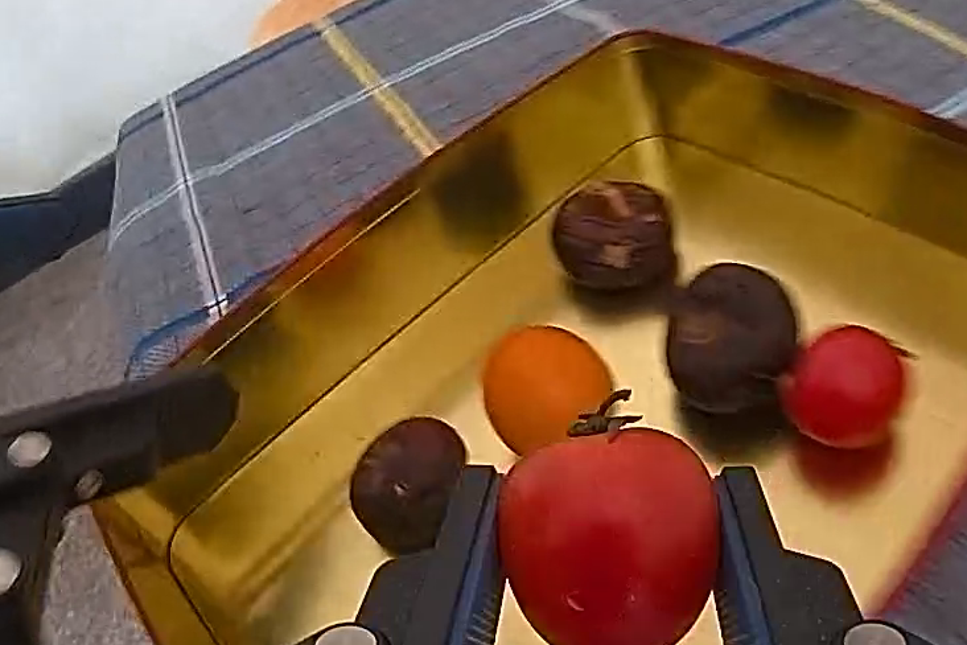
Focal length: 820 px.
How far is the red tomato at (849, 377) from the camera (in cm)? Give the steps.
Actual size ≈ 3.0 cm
Edge pixels: (818, 440), (873, 330)
Apparent size = sqrt((873 - 818)^2 + (440 - 330)^2) = 123 px
Depth = focal length * actual size / apparent size = 820 * 3.0 / 123 = 20.0 cm
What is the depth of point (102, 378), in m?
1.21
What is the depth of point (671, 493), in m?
0.10
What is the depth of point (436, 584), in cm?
8.7
